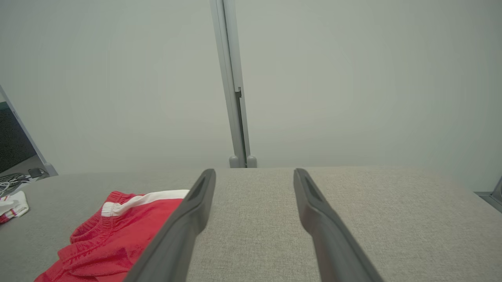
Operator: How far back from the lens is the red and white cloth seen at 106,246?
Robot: 8.6in
